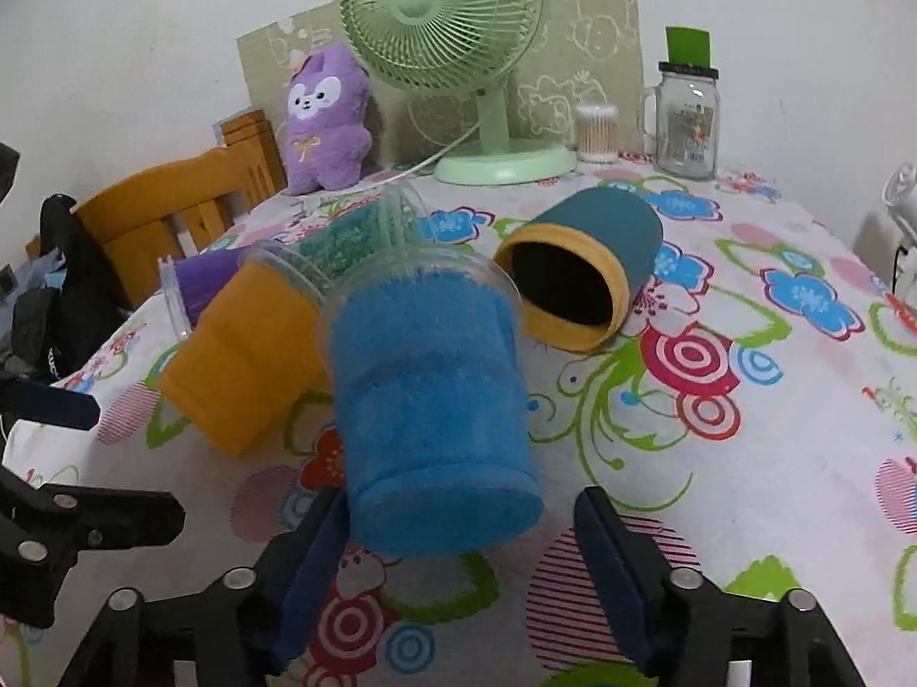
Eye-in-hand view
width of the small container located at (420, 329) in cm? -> 5.4 centimetres.
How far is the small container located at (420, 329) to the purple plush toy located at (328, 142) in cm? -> 49.2 centimetres.
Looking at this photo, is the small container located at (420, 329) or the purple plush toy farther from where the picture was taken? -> The purple plush toy.
